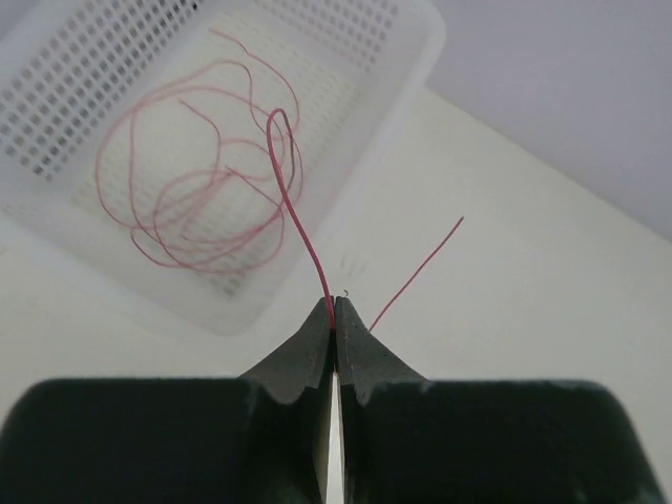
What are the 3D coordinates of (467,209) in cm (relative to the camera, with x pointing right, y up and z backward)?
(14.0, 5.3, -44.6)

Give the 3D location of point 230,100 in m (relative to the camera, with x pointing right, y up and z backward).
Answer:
(-0.109, 0.160, -0.415)

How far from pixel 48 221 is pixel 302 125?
0.812ft

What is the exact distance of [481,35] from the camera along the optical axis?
369 millimetres

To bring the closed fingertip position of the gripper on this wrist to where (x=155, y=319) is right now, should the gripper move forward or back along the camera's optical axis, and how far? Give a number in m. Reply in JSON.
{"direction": "forward", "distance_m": 0.118}

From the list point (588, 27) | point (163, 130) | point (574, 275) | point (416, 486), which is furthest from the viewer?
point (574, 275)

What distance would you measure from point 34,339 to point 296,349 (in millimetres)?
359

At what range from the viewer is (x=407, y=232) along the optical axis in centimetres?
42.8

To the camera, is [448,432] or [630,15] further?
[630,15]

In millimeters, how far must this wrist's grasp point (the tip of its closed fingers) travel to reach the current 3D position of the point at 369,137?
224

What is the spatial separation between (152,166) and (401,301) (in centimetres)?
27.3

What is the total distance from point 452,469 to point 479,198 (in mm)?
453

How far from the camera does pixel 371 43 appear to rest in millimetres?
410

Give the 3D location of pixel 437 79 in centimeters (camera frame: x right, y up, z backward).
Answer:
(10.7, 19.4, -44.3)

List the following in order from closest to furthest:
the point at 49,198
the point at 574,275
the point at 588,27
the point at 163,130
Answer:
the point at 588,27 → the point at 49,198 → the point at 163,130 → the point at 574,275

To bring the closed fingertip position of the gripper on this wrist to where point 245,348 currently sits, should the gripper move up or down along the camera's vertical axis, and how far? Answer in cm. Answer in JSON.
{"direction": "down", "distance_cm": 4.2}

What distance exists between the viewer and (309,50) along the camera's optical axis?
441mm

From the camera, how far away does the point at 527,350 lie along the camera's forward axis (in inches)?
16.76

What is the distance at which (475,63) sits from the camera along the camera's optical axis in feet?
1.314

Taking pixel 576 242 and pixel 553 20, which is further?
pixel 576 242

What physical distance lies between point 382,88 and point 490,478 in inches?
15.92

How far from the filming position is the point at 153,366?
360mm

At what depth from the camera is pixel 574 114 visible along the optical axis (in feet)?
1.294

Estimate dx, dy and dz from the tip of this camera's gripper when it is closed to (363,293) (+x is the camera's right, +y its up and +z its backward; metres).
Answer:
(0.027, -0.017, -0.257)

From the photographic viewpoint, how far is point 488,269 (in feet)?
1.431

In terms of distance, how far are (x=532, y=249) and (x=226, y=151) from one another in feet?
1.116

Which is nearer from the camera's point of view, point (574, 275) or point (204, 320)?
point (204, 320)
